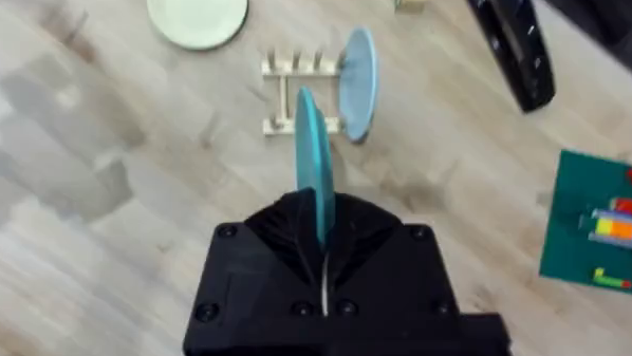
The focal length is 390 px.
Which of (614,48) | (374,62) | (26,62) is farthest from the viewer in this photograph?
(614,48)

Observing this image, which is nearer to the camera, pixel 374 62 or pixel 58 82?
pixel 374 62

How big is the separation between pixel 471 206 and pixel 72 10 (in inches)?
20.84

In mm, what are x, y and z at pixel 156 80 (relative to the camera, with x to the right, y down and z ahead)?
(-186, -114, 455)

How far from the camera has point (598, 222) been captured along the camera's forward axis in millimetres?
416

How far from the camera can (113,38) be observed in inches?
17.82

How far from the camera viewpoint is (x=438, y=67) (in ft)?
1.563

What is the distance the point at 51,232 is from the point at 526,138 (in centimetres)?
57.9

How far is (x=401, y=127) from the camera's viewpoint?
47.2cm

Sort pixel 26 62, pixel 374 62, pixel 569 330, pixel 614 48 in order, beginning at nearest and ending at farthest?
pixel 374 62 → pixel 26 62 → pixel 569 330 → pixel 614 48

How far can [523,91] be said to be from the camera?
0.470 m

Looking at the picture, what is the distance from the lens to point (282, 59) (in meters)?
0.465

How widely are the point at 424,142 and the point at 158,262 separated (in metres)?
0.347

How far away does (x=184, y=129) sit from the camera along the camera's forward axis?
0.456m

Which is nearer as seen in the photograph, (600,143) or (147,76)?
(147,76)

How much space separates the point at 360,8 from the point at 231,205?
0.286 meters

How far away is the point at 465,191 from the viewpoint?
18.74 inches

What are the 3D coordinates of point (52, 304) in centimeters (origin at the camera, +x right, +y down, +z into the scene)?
(-29.9, 14.4, 44.2)

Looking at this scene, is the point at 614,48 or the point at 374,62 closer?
the point at 374,62

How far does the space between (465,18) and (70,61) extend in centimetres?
47.7

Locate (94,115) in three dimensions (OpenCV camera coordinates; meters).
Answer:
(-0.256, -0.072, 0.450)

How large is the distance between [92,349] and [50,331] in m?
0.051

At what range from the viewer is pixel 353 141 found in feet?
1.534
